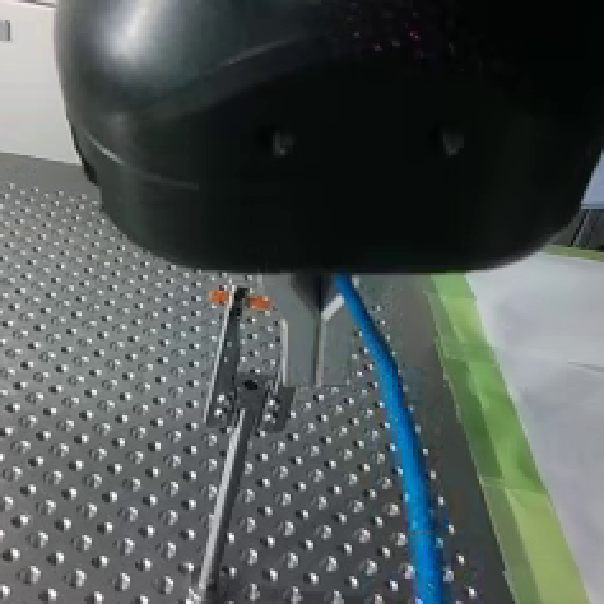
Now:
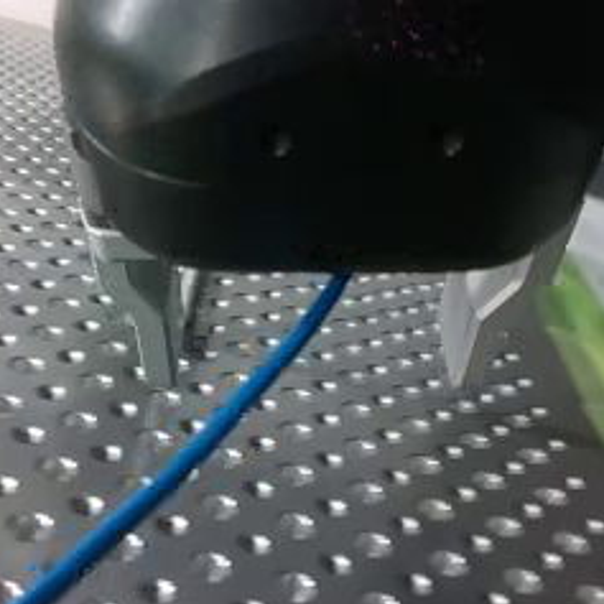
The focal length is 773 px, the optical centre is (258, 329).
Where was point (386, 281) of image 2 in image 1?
[350, 461]
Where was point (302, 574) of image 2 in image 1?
out of view
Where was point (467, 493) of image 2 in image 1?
out of view
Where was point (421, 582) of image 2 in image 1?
out of view
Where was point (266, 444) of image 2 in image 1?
out of view
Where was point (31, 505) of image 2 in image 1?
out of view
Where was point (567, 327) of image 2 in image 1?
[493, 471]
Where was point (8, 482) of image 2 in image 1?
out of view
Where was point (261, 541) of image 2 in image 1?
out of view
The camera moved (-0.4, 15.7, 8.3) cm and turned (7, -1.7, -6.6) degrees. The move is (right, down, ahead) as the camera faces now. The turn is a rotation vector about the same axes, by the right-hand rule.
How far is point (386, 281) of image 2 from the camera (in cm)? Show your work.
In image 1: (350, 461)
Lens distortion: small
Without the rotation = (350, 461) rotated by (-7, 1.7, 6.6) degrees = (355, 573)
Disparity in y = 573 - 281 = 292 px
Pixels from centre = 573 - 329 = 244 px
Depth = (focal length * move down - pixels from centre * move ahead) / disparity = (773 * 15.7 - 244 * 8.3) / 292 = (12136.1 - 2025.2) / 292 = 10110.9 / 292 = 34.6 cm
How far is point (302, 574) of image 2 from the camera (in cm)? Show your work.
In image 1: out of view, so can't triangulate
Depth ≈ 17.7 cm
